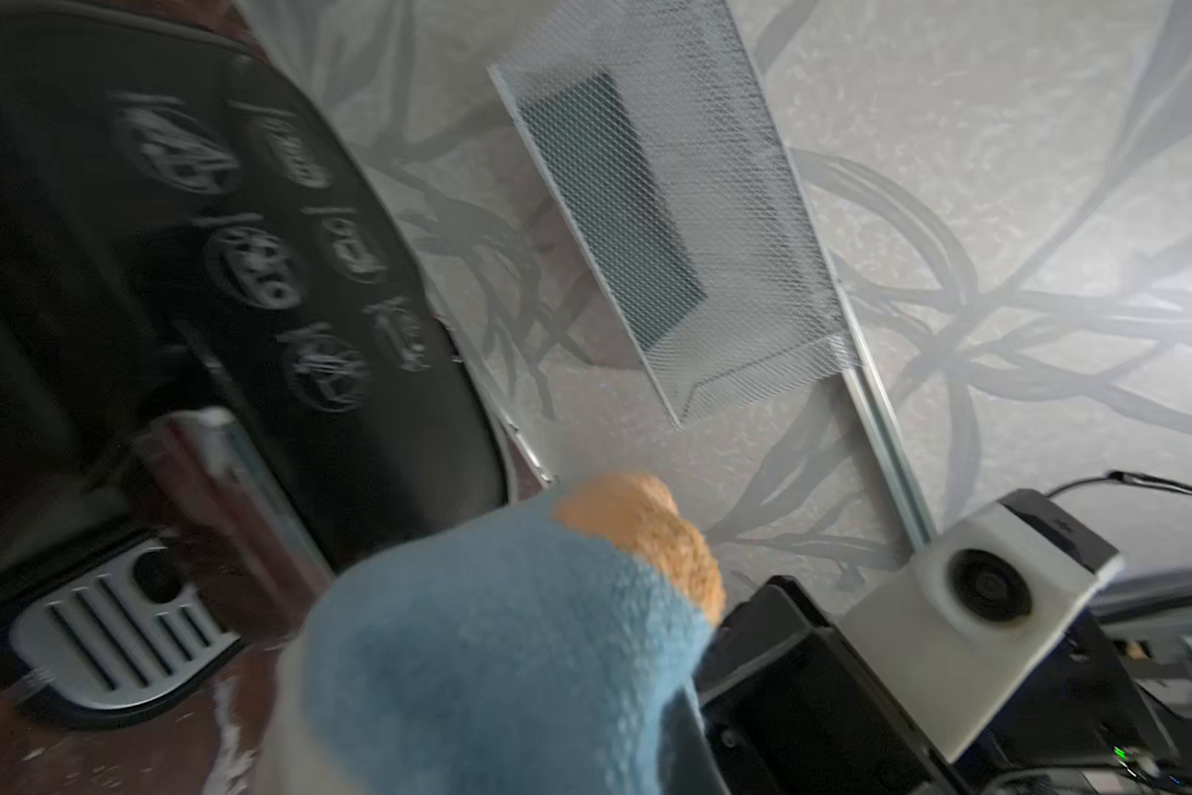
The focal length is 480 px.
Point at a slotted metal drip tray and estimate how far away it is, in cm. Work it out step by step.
Position in the image: (116, 645)
Edge pixels: (74, 579), (167, 693)
Apparent span = √((167 - 74)² + (693 - 579)²) = 147 px
Physical span ≈ 6.9 cm
Depth = focal length · physical span / apparent span = 480 · 6.9 / 147 = 22.5 cm
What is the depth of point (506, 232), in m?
0.570
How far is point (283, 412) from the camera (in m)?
0.127
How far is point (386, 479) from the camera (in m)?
0.146
